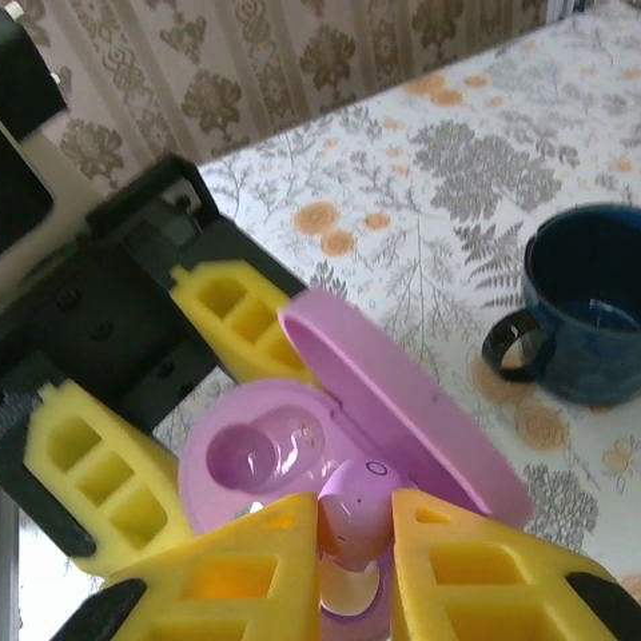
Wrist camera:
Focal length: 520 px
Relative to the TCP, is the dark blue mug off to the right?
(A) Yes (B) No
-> A
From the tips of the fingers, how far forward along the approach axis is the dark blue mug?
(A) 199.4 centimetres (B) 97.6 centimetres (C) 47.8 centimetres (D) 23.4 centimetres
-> D
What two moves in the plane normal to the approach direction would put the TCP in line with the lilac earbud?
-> right by 0.0 centimetres, up by 0.7 centimetres
